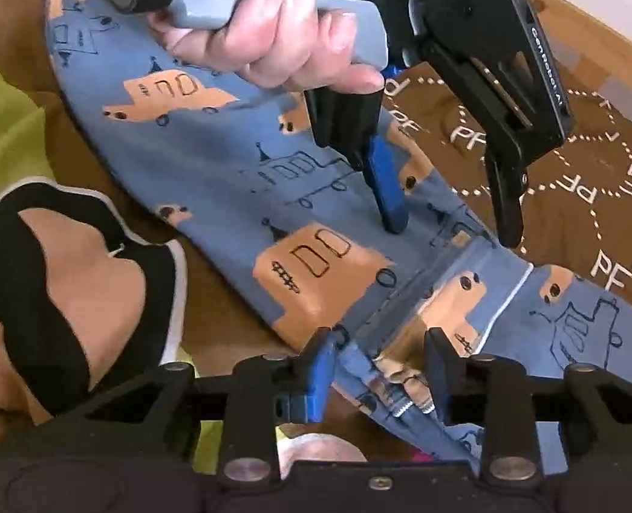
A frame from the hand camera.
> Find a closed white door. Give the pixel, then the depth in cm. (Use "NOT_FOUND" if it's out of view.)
NOT_FOUND
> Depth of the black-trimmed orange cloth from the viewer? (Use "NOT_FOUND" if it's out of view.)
13.5 cm.
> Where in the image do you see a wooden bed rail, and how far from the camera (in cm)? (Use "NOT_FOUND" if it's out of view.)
(x=617, y=55), 44.5 cm
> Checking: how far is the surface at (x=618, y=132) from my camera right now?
43.4 cm.
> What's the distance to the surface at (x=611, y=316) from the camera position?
21.8 cm.
